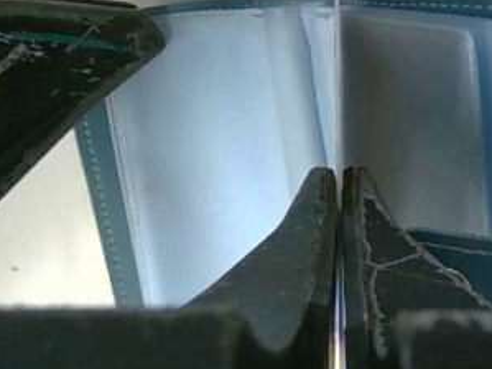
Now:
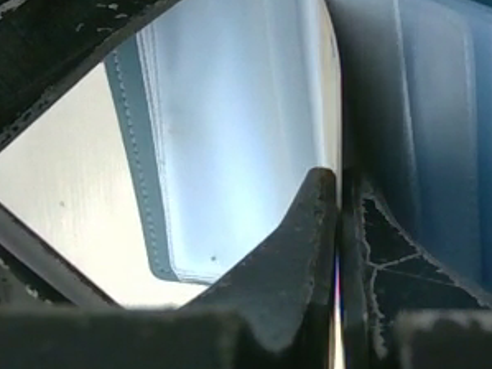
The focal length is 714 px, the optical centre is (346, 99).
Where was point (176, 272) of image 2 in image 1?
hidden
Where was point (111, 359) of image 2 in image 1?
on the gripper
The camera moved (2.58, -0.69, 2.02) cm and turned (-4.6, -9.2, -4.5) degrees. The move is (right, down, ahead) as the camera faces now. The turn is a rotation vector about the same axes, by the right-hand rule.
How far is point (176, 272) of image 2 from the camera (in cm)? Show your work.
Match in image 1: hidden, so can't triangulate
Estimated depth ≈ 22.3 cm
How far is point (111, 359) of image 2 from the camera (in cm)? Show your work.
Match in image 1: it moves with the camera, so can't triangulate
Estimated depth ≈ 3.3 cm
